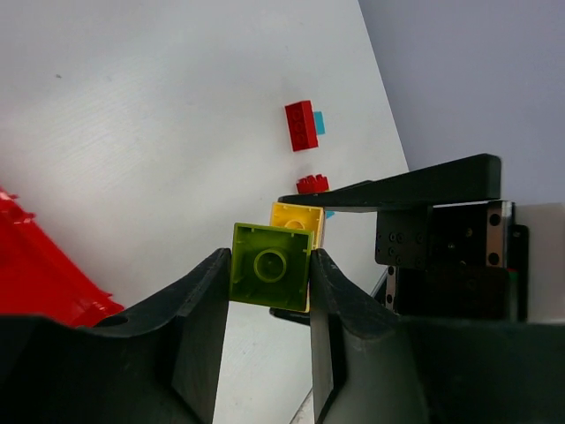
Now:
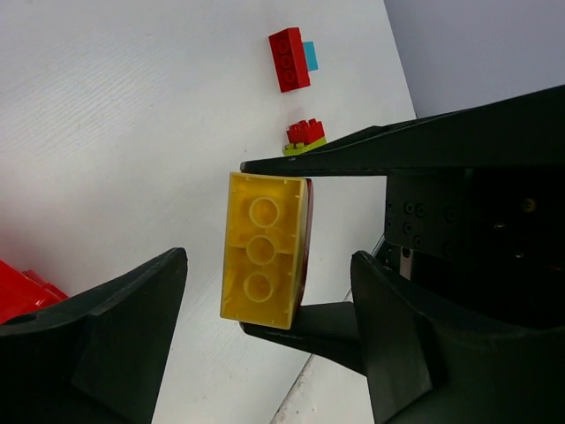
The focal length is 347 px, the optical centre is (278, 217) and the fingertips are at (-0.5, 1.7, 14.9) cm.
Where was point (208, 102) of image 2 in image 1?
[234, 158]
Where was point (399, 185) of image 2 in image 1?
[385, 220]
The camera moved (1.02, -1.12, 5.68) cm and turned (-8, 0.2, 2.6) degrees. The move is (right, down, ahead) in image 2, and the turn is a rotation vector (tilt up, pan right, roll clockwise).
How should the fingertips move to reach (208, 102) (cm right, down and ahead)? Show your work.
In image 1: (234, 158)
Lens distortion: small
Without the rotation = (234, 158) rotated by (8, -0.2, -2.6) degrees = (227, 109)
Disparity in x = 227 - 208 = 19 px
Pixels from centre = 227 - 278 = -51 px
Depth = (focal length * move right - pixels from centre * move ahead) / disparity = (347 * 1.02 - (-51) * 5.68) / 19 = (353.94 - (-289.68)) / 19 = 643.62 / 19 = 33.9 cm
Right of the camera = (x - centre x) * depth / focal length = (208 - 278) * 33.9 / 347 = -6.8 cm
Down from the camera = (y - centre y) * depth / focal length = (102 - 217) * 33.9 / 347 = -11.2 cm
Offset = (right, down, depth) - fingertips = (-6.8, -11.2, 33.9) - (-0.5, 1.7, 14.9) = (-6.3, -12.9, 19.0) cm
Between the fingers? no
